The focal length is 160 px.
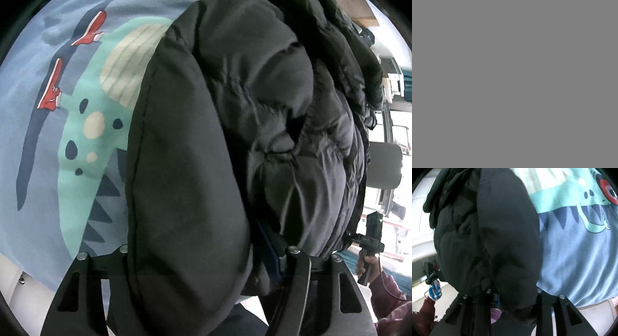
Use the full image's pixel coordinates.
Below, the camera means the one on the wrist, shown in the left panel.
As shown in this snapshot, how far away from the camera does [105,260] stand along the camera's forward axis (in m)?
0.06

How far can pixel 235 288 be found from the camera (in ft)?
0.19

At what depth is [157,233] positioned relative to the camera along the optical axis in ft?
0.20

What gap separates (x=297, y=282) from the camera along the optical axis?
1.83 inches

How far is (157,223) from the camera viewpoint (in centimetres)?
6.1

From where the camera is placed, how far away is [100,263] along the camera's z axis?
54mm

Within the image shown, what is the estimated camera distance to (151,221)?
6.1 cm
